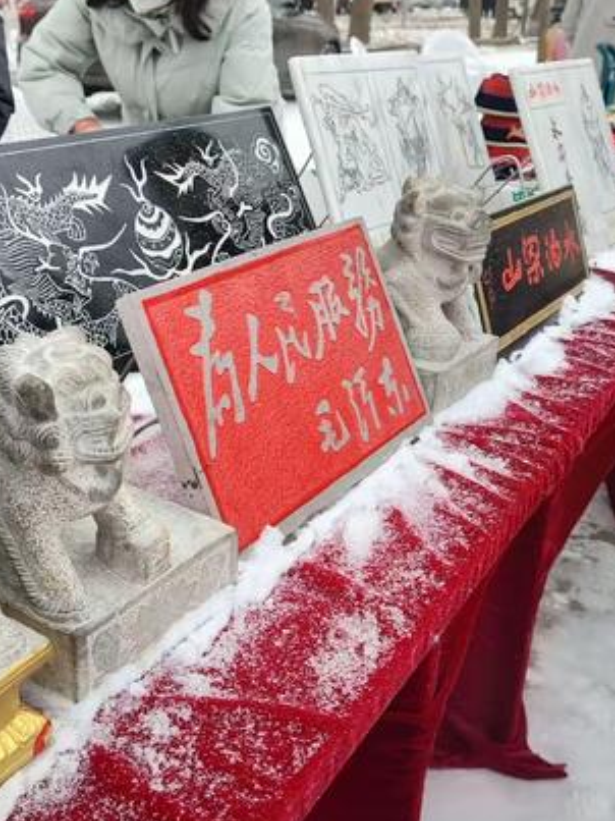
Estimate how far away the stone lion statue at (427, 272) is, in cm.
130.1
